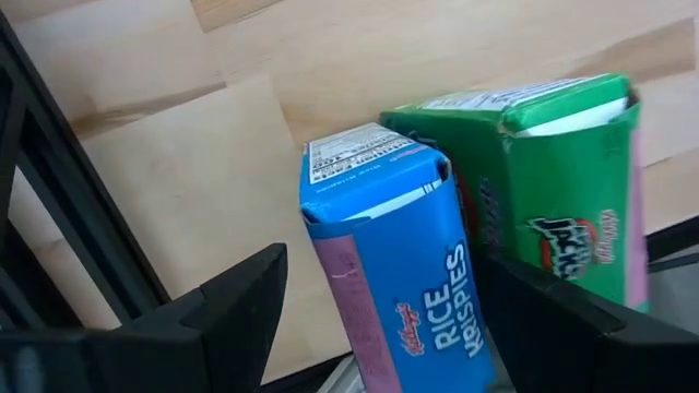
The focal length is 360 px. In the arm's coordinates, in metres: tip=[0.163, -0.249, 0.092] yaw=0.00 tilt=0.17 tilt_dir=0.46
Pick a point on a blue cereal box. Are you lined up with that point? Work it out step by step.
Blue cereal box: at (399, 272)
Where the gripper would land: (384, 261)
Gap right in the image ≈ -0.002 m
Gap up in the image ≈ 0.007 m (measured parallel to the ground, though from here the point appears below the landing spot)
Image right, in the arm's axes = (cos(yaw), sin(yaw)) = (cos(0.00), sin(0.00)) = (1.000, 0.000)
Image up, in the arm's axes = (-sin(yaw), cos(yaw)) = (0.000, 1.000)
Move = gap right × image right + gap up × image up = -0.002 × (1.000, 0.000) + 0.007 × (0.000, 1.000) = (-0.002, 0.007) m
New position = tip + move = (0.163, -0.249) + (-0.002, 0.007) = (0.161, -0.242) m
Length of the move = √((-0.002)² + 0.007²) = 0.007 m
Lined up (within 0.02 m)? 0.007 < 0.02, so yes
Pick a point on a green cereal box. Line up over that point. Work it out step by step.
Green cereal box: at (552, 207)
Where the gripper would land: (384, 261)
Gap right in the image ≈ 0.041 m
Gap up in the image ≈ 0.020 m
Image right, in the arm's axes = (cos(yaw), sin(yaw)) = (cos(0.00), sin(0.00)) = (1.000, 0.000)
Image up, in the arm's axes = (-sin(yaw), cos(yaw)) = (0.000, 1.000)
Move = gap right × image right + gap up × image up = 0.041 × (1.000, 0.000) + 0.020 × (0.000, 1.000) = (0.041, 0.020) m
New position = tip + move = (0.163, -0.249) + (0.041, 0.020) = (0.204, -0.229) m
Length of the move = √(0.041² + 0.020²) = 0.046 m
Already lined up (within 0.02 m)? 0.046 ≥ 0.02, so no
